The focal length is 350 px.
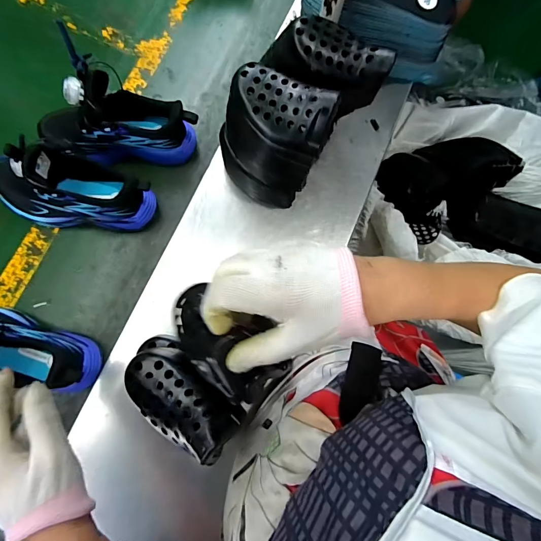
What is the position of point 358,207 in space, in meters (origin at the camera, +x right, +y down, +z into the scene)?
(0.135, -0.097, 0.535)

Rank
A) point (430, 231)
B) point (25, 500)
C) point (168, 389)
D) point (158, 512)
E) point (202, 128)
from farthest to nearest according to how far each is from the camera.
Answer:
point (430, 231), point (202, 128), point (158, 512), point (168, 389), point (25, 500)

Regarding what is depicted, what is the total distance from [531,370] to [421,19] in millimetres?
480

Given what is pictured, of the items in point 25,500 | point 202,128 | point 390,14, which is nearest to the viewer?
point 25,500

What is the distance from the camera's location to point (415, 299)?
0.842 ft

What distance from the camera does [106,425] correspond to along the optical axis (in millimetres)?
449

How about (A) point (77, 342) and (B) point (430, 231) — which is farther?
(B) point (430, 231)

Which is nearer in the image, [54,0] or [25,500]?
[25,500]

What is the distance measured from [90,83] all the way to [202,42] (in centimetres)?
27.3

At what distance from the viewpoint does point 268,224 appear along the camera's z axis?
1.712ft

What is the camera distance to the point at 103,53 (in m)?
0.580

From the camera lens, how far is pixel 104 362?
1.532ft

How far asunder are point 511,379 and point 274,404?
26.6 centimetres

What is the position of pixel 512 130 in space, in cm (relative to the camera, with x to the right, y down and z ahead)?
(60.6, -35.0, 87.8)

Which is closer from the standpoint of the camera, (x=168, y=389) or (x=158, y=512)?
(x=168, y=389)

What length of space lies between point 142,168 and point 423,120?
24.77 inches

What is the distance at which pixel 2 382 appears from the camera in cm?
30.4

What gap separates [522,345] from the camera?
0.764 ft

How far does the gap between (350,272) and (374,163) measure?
388mm

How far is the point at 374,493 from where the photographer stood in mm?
205

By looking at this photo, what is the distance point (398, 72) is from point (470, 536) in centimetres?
60.4

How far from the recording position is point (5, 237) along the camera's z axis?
55.2 cm

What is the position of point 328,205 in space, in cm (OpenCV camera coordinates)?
(8.7, -9.7, 52.8)
